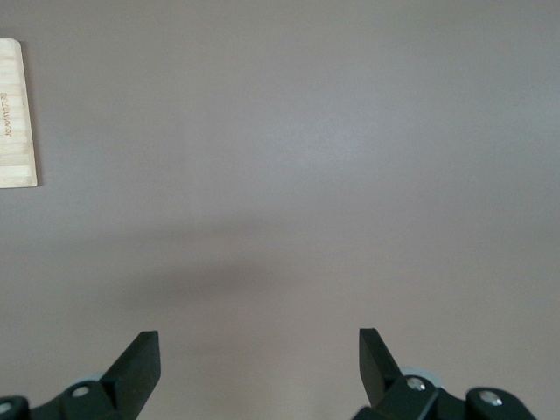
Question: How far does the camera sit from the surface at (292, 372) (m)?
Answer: Approximately 0.626 m.

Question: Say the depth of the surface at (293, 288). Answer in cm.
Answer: About 61.0 cm from the camera.

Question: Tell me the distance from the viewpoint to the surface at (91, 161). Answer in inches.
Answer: 22.7 in from the camera.

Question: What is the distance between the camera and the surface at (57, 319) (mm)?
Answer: The camera is 603 mm from the surface at (57, 319).

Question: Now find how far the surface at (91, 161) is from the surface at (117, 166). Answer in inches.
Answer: Roughly 1.8 in.

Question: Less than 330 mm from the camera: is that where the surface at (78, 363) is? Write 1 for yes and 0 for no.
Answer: 0

